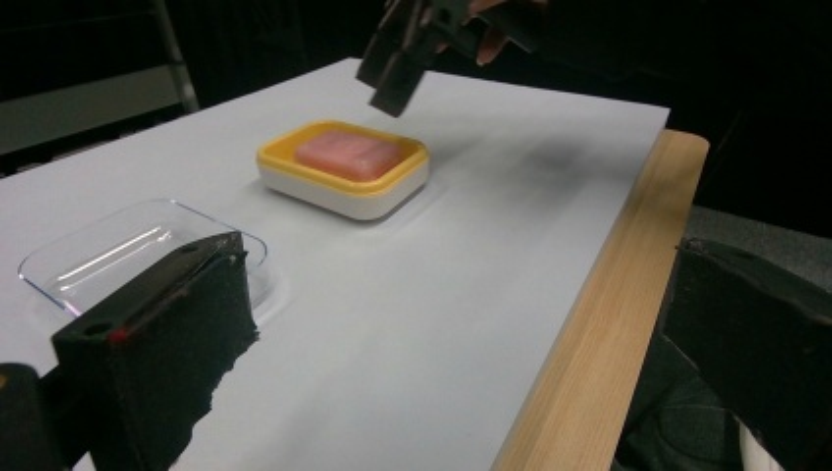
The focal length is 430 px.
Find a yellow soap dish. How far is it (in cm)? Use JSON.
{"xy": [362, 199], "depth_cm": 31.2}
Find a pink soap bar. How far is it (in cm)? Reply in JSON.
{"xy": [354, 156], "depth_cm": 33.2}
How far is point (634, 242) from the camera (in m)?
0.33
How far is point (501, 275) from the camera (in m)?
0.28
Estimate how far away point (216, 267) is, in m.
0.08
